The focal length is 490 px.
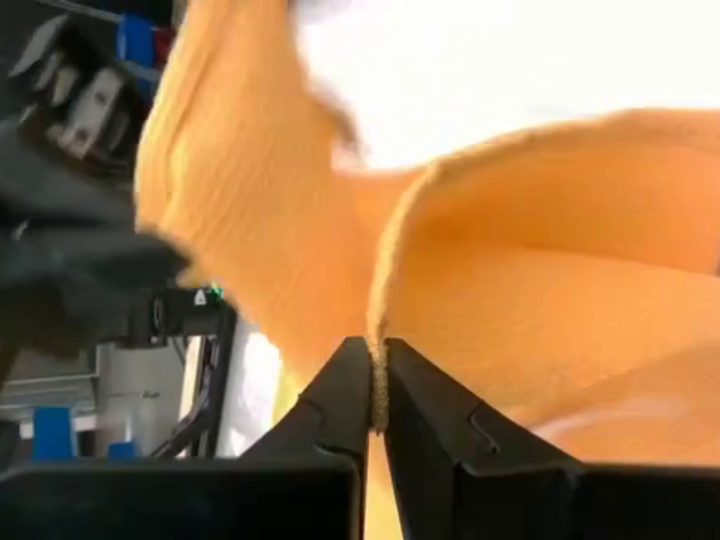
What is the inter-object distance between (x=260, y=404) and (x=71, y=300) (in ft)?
1.266

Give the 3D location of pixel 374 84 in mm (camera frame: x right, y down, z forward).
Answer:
(10, -132, 347)

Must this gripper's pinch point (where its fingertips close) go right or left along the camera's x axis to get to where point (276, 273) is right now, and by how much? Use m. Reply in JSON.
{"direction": "left", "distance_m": 0.027}

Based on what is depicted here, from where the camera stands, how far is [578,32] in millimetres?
221

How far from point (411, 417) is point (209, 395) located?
589 millimetres

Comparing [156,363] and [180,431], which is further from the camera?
[156,363]

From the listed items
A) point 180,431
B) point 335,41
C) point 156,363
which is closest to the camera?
point 335,41

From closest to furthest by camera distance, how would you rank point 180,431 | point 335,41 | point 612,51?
point 612,51, point 335,41, point 180,431

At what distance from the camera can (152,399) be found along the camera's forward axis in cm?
450.1

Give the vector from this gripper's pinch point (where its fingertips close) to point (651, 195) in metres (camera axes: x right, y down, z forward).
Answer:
(0.089, -0.043, 0.050)

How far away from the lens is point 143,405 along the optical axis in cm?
456.7

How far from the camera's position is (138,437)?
14.840 ft

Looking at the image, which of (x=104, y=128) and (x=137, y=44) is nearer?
(x=104, y=128)

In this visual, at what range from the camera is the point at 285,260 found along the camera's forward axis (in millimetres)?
134

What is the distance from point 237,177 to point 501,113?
17.5 cm

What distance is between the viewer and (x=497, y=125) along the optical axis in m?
0.258

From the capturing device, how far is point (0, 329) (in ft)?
0.501

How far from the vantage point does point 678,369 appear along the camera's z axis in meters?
0.152

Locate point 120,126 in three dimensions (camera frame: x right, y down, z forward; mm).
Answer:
(-110, -66, 217)

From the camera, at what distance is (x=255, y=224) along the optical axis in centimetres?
13.0

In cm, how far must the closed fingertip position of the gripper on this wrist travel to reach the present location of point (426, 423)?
3.9

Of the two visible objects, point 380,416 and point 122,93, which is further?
point 122,93

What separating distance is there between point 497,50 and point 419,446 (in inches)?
9.40

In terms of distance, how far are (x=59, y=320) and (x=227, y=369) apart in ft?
1.493

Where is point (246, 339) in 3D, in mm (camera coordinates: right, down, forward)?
(-131, 80, 550)

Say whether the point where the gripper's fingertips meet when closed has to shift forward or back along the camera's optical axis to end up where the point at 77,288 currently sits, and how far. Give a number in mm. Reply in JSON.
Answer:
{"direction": "forward", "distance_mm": 44}

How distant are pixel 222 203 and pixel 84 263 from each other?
5.3 cm
